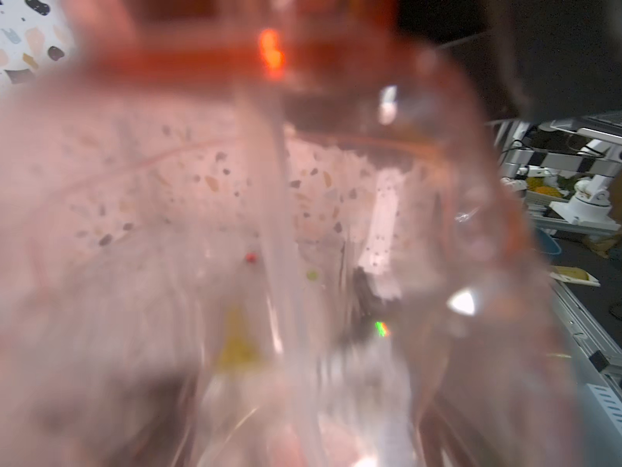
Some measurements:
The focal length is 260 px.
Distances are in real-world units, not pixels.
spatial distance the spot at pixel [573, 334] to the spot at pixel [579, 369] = 0.091 metres
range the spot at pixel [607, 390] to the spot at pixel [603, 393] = 0.013 metres
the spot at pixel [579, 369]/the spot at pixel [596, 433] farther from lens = the spot at pixel [579, 369]
